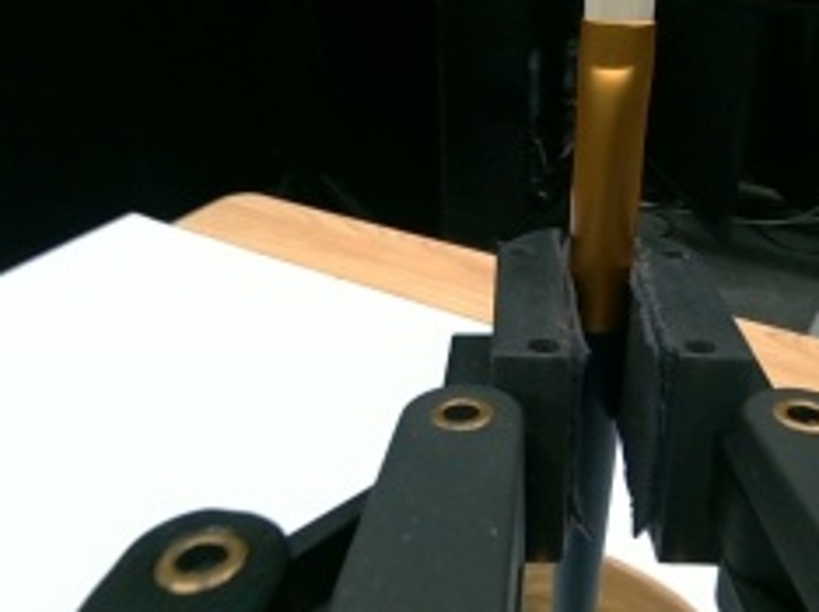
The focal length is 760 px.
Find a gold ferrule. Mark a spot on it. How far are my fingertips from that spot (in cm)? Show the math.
Where the fingertips would meet: pixel (583, 313), depth ≈ 11.2 cm
Gold ferrule: pixel (614, 68), depth ≈ 8.9 cm
Forward = object depth − fingertip depth = 8.9 − 11.2 = -2.3 cm
Right of the fingertips ≈ 0.2 cm
Down from the fingertips ≈ -3.0 cm
Straight-line distance = √(forward² + right² + down²) = √((-2.3)² + 0.2² + (-3.0)²) = 3.8 cm
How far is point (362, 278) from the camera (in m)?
0.51
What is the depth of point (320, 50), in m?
1.46
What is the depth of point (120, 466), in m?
0.34
